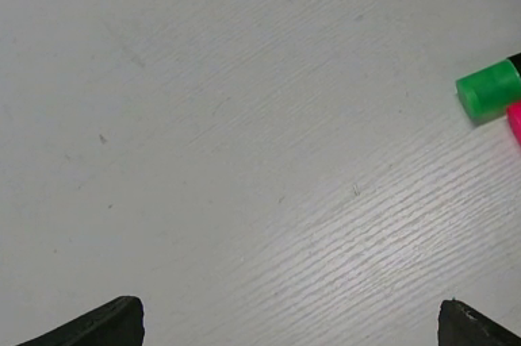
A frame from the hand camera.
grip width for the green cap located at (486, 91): 35 millimeters
